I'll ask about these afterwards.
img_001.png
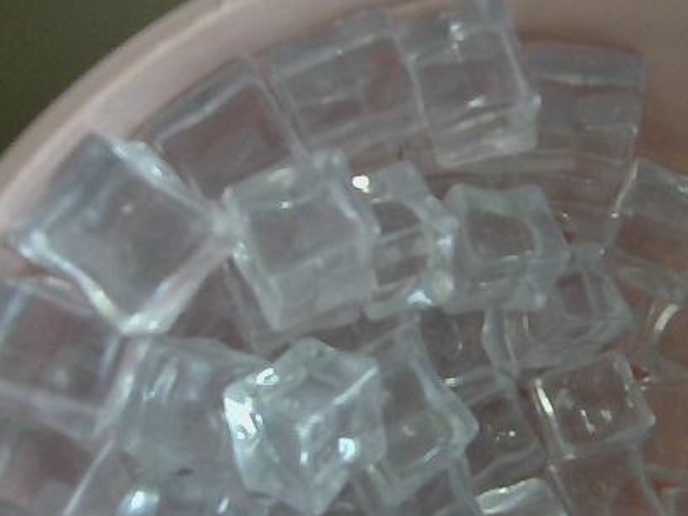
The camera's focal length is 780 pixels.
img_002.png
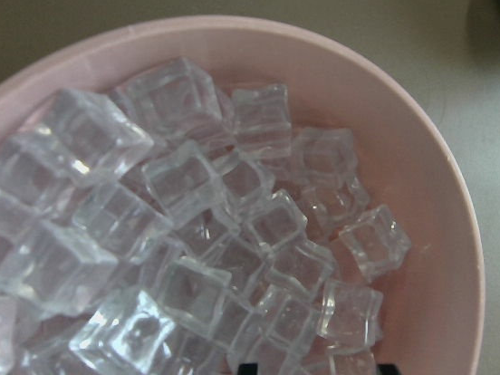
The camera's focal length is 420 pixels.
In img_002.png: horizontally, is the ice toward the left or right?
right

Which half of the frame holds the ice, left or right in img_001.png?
left

